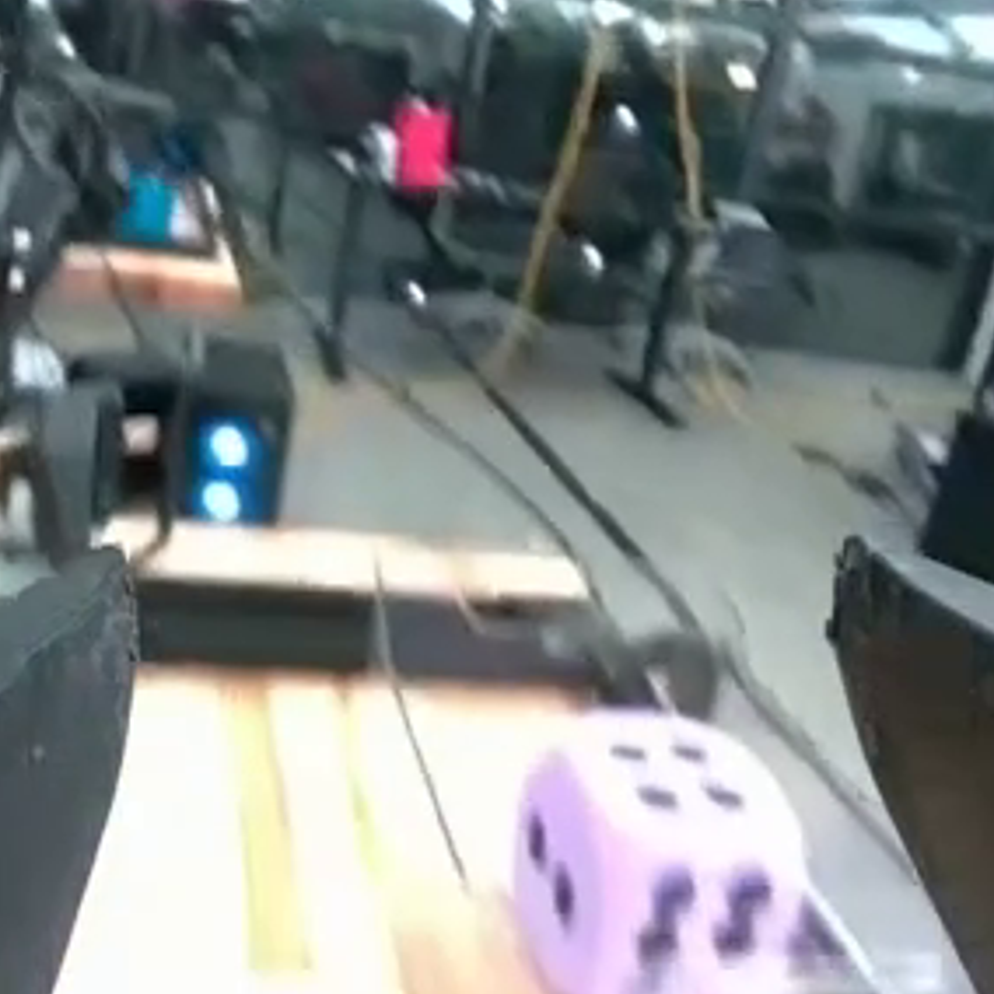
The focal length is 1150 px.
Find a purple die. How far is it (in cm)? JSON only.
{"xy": [663, 845], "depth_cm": 37.0}
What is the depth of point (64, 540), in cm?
35.5
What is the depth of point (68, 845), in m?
0.089
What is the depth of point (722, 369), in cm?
484.2
